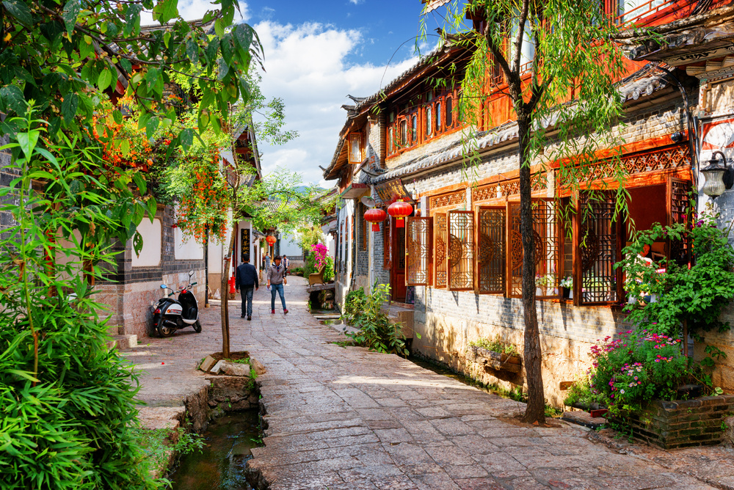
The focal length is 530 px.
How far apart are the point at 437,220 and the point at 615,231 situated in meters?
3.32

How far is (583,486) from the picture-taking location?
3.71 metres

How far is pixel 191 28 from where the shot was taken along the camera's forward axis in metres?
2.68

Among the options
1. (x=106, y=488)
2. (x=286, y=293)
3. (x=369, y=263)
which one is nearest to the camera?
(x=106, y=488)

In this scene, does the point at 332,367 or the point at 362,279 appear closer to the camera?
the point at 332,367

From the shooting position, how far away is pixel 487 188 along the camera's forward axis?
8.91 meters

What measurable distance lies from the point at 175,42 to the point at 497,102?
723 centimetres

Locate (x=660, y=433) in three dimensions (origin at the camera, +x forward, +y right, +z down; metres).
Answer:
(4.46, 2.48, 1.60)

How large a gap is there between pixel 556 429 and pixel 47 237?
458 centimetres

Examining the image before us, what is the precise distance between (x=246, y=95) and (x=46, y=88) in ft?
3.11

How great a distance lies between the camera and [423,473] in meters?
3.94

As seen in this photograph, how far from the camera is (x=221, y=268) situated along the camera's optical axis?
59.1 ft

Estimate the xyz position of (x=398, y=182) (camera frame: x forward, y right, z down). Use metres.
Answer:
(12.55, 0.76, -1.49)

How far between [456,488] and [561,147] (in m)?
3.24

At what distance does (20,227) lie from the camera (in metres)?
2.09

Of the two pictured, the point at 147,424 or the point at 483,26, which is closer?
the point at 147,424

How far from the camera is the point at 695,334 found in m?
4.79

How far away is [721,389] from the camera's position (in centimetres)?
465

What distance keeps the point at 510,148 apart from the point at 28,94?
685 cm

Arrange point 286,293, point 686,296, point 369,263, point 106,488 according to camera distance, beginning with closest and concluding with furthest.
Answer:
point 106,488 → point 686,296 → point 369,263 → point 286,293

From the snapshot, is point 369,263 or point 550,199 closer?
point 550,199

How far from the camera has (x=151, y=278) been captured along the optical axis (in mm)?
10703

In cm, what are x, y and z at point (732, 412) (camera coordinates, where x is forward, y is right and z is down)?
(456, 316, 145)
